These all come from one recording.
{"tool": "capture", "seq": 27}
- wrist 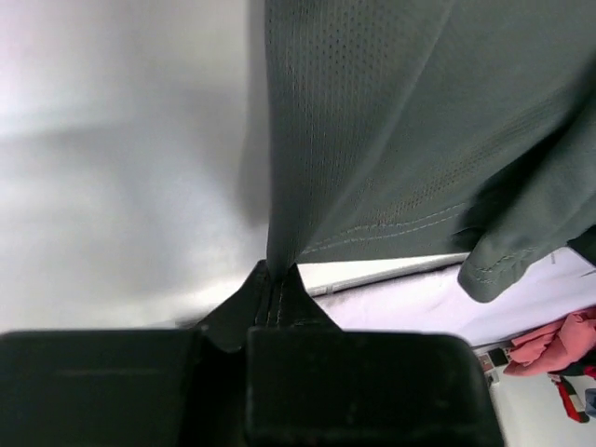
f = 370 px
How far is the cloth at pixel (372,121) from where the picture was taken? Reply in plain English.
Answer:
In this image, the depth of the cloth at pixel (372,121) is roughly 0.103 m.
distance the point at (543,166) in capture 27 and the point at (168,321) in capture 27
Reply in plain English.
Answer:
From the point at (543,166) in capture 27 to the point at (168,321) in capture 27 it is 0.188 m.
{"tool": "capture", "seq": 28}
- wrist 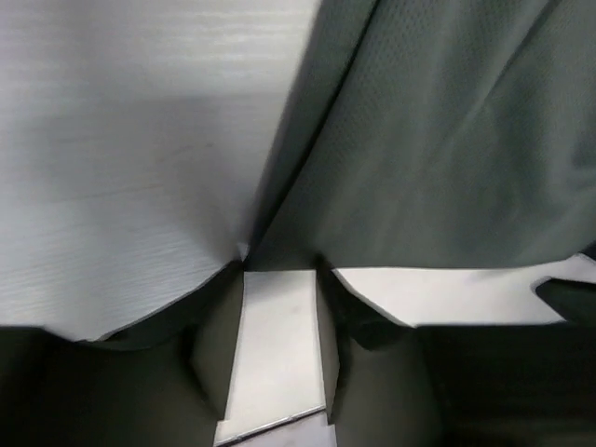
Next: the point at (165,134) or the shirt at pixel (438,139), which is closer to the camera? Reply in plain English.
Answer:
For the point at (165,134) versus the shirt at pixel (438,139), closer to the camera is the point at (165,134).
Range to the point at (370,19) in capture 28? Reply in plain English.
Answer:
Relative to the camera, the point at (370,19) in capture 28 sits at a depth of 0.089 m.
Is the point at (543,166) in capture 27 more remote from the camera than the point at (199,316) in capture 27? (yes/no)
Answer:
No.
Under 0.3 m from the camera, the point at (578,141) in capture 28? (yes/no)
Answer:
Yes.
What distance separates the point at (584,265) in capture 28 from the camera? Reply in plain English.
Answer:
The distance between the lens and the point at (584,265) in capture 28 is 0.309 m.
